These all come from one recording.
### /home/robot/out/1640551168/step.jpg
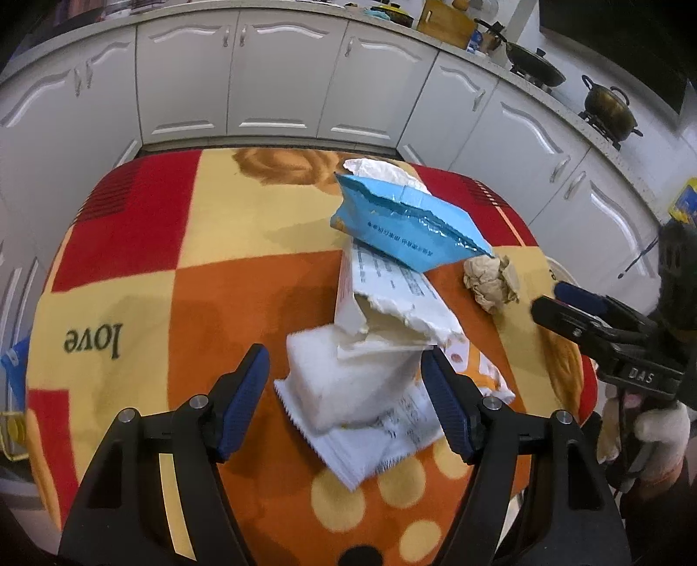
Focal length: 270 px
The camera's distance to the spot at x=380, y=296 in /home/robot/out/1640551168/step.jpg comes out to one hundred eight millimetres.
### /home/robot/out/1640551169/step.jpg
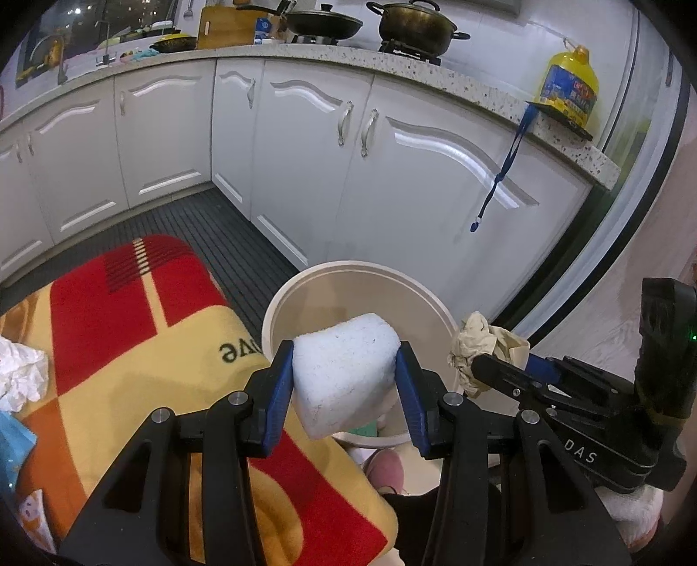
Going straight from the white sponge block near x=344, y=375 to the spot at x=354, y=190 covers five hundred thirty-eight millimetres.
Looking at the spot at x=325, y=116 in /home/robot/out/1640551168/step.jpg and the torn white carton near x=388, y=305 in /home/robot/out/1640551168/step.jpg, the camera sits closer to the torn white carton near x=388, y=305 in /home/robot/out/1640551168/step.jpg.
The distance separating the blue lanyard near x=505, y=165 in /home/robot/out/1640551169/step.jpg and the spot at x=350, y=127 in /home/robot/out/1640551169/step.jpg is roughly three hundred forty-one millimetres.
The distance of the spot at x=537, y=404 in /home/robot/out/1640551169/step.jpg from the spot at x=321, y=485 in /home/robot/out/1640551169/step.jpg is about one hundred forty-one millimetres.
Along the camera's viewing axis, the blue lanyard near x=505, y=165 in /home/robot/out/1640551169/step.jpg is three hundred four millimetres out.
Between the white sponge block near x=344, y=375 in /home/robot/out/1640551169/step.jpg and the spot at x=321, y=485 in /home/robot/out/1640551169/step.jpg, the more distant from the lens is the spot at x=321, y=485 in /home/robot/out/1640551169/step.jpg.
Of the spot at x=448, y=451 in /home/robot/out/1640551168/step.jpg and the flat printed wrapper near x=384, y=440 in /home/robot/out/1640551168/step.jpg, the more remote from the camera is the spot at x=448, y=451 in /home/robot/out/1640551168/step.jpg.
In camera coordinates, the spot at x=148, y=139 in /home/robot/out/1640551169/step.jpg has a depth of seven hundred ninety-seven millimetres.
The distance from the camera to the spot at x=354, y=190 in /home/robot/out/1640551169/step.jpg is five hundred eighty millimetres.
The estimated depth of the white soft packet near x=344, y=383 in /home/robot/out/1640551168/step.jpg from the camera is one hundred one millimetres.
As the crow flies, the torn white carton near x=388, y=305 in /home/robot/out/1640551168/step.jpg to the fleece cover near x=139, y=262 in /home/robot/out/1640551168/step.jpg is one hundred eighty millimetres.
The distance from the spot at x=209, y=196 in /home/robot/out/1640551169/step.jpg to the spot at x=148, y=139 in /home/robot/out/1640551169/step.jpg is four hundred fifty-seven millimetres.
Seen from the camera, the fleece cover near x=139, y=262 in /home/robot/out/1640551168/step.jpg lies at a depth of one hundred fifty-seven millimetres.
